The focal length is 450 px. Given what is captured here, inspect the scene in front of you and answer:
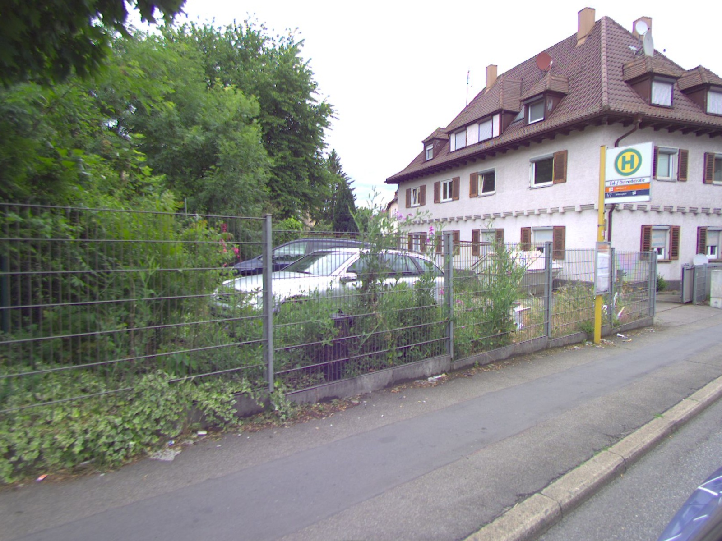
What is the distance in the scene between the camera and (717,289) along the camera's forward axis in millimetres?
14809

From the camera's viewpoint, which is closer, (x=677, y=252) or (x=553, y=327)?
(x=553, y=327)

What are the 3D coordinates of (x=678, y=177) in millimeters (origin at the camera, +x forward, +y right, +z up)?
(17474, 12230, 3466)

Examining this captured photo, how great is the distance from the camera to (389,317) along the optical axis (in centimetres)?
487

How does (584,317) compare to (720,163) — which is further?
(720,163)

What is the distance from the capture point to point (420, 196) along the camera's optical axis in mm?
29060

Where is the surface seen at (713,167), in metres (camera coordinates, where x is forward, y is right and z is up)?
(18.21, 14.15, 4.00)

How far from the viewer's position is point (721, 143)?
18296 millimetres

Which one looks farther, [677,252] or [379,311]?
[677,252]

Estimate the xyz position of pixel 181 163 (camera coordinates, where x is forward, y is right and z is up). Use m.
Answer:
(12.60, -5.12, 2.92)

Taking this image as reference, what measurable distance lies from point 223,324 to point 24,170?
7.83 ft

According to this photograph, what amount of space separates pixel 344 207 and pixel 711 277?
89.2ft

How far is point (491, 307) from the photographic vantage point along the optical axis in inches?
243

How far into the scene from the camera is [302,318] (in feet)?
13.9

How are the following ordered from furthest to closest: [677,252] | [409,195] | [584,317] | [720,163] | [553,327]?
[409,195] → [720,163] → [677,252] → [584,317] → [553,327]

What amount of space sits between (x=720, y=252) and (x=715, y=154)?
13.1 ft

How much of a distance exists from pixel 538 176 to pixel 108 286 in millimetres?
19618

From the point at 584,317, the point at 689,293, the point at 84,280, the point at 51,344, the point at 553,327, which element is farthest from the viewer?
the point at 689,293

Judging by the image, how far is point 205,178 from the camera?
37.6ft

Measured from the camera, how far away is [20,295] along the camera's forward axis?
4928mm

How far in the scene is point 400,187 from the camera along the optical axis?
32096 mm

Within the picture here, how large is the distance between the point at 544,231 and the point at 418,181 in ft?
38.1

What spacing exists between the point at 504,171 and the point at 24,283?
20.2 meters
